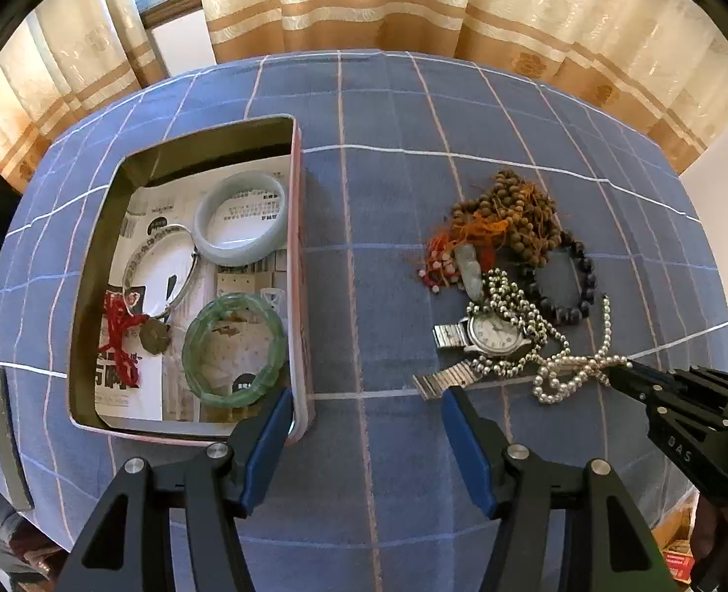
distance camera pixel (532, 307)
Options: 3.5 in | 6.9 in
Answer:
6.9 in
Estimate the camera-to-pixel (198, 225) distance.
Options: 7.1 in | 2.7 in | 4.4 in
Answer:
7.1 in
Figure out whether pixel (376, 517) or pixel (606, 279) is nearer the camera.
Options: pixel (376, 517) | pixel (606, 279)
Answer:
pixel (376, 517)
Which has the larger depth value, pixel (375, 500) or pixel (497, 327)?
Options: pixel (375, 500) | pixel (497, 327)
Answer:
pixel (497, 327)
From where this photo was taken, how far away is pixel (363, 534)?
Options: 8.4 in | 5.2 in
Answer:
5.2 in
